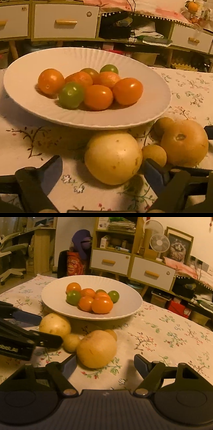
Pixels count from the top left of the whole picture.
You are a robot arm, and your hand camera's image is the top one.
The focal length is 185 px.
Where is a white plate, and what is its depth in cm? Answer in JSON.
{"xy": [29, 107], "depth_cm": 15.5}
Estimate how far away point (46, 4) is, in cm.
81.0
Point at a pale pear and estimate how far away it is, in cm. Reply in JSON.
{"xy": [113, 158], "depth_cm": 14.1}
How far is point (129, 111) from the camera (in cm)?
20.4
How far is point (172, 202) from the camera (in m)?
0.066
